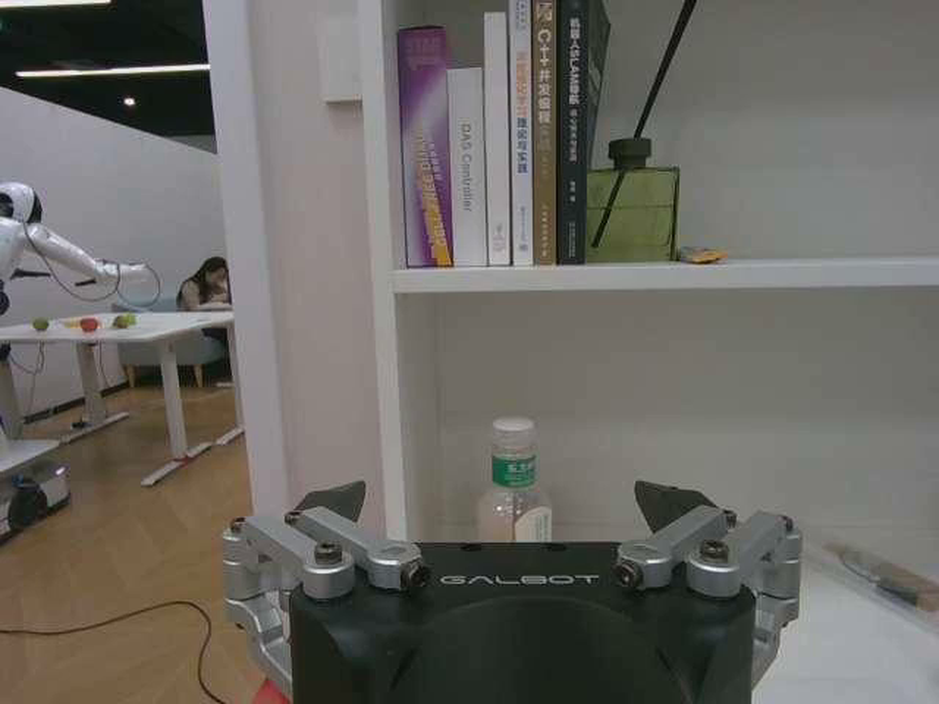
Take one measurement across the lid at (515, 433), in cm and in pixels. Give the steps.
Actual span: about 3.7 cm
Edges: (493, 433), (534, 433)
Span in pixels = 534 - 493 = 41 px
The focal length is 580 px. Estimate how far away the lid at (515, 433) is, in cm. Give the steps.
Depth = focal length * actual span / span in pixels = 580 * 3.7 / 41 = 52.3 cm
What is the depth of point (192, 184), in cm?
529.7
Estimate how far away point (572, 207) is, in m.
0.500
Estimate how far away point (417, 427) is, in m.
0.581
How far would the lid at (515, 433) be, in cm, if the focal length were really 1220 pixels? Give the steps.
Depth = focal length * actual span / span in pixels = 1220 * 3.7 / 41 = 110.1 cm
